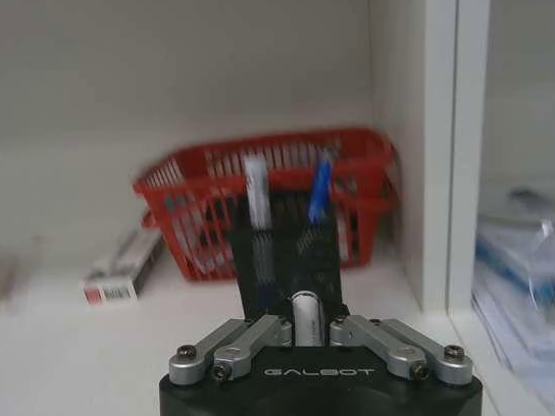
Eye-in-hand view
Depth of the surface at (516, 72) from the viewer? Tell me briefly.
Answer: About 0.472 metres.
Which object, the red basket at (293, 175) or the black pen holder at (288, 263), has more distance to the camera? Answer in a sentence.
Answer: The red basket is deeper.
Distance of the surface at (41, 279) from the lens? Tell me briefly.
Answer: Roughly 0.473 metres.
How much distance lies between the surface at (196, 0) and the black pen holder at (288, 263), point to point? Tell me briefly.
Answer: 0.351 metres
the depth at the surface at (21, 81)? Tell me briefly.
Answer: Depth: 0.513 metres.
Quick one: depth of the surface at (177, 292)? Tell me briefly.
Answer: 0.408 metres from the camera.
Find the depth of the surface at (196, 0). Tell me briefly.
Answer: Maybe 0.464 metres.
